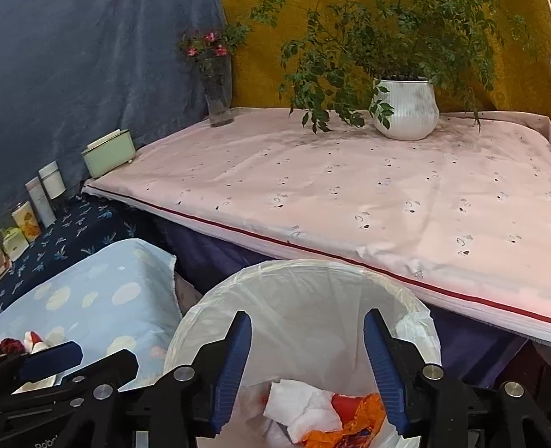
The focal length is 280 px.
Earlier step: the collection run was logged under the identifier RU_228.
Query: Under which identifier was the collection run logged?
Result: Identifier RU_228
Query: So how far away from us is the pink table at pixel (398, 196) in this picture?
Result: 373 mm
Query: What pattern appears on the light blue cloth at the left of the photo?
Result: The light blue cloth has a pattern of pale polka dots.
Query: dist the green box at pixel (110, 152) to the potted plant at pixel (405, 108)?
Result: 904 mm
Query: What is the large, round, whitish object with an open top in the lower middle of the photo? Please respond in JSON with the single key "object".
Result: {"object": "bin with a plastic liner"}
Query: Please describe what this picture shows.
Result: The picture shows black gripper fingers in front of a lined bin holding crumpled white and orange items, with cloth-covered surfaces, a leafy plant and flowers behind it.
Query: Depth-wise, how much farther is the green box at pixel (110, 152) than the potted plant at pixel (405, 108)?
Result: 337 mm
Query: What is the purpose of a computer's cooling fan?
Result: A cooling fan moves air through the computer to carry heat away from its components.
